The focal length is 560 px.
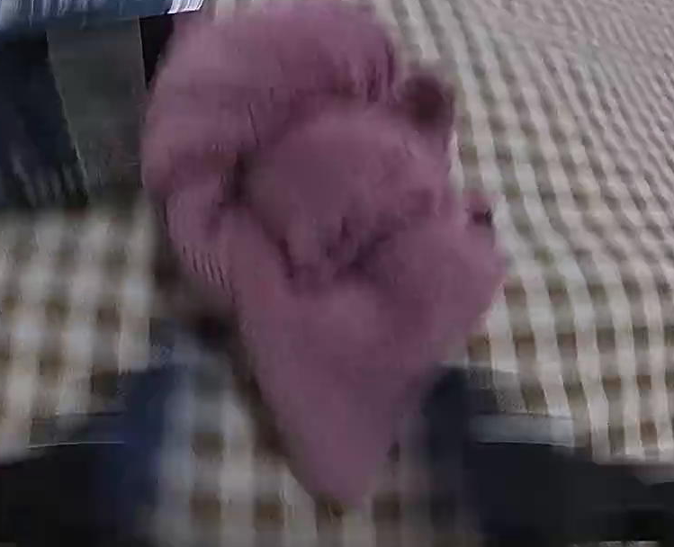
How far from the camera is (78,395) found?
11.7 cm

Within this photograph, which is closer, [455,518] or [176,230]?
[176,230]

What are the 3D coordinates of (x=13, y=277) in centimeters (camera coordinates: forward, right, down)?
(12.5, -8.2, 0.3)

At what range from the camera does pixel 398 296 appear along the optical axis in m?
0.09

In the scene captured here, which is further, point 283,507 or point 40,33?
point 283,507

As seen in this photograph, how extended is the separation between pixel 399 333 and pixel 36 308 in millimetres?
90

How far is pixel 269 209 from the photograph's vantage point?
3.56 inches

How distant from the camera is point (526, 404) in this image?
0.14 metres

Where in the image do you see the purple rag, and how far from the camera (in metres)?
(305,213), 0.089 metres

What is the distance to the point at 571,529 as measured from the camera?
0.07 metres

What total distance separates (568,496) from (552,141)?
14.7 centimetres

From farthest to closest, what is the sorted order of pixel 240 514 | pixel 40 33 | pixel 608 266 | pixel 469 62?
pixel 469 62, pixel 608 266, pixel 240 514, pixel 40 33

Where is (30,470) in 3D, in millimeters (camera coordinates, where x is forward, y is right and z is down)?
(71, -45, 32)

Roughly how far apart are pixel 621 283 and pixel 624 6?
0.631 ft

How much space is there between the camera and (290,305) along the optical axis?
92 mm

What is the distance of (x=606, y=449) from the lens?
0.13m

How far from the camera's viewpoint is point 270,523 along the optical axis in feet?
0.37
